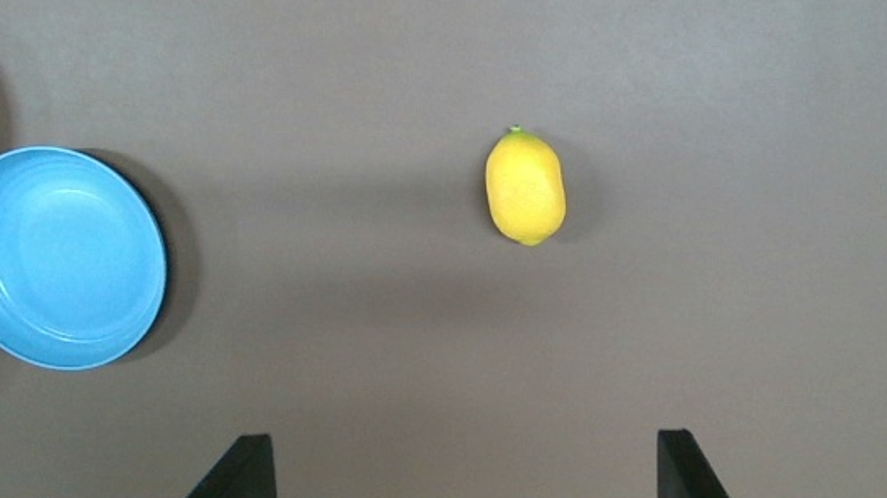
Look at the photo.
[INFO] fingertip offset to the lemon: right 2.4 cm, up 4.4 cm and forward 32.0 cm
